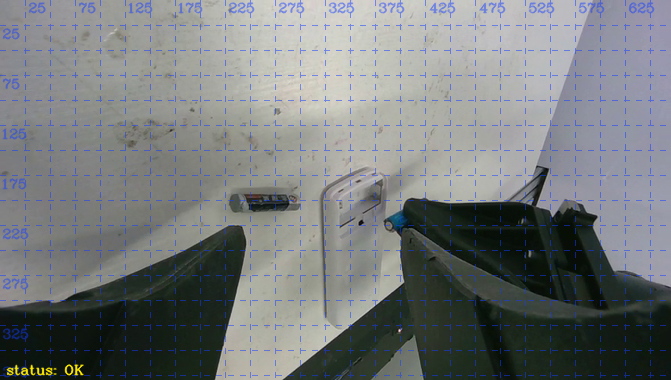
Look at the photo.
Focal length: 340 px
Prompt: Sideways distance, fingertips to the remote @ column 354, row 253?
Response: Right: 2.0 centimetres

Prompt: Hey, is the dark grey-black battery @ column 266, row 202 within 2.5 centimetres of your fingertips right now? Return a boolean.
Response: False

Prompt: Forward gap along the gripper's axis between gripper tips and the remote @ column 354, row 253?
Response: Around 4.5 centimetres

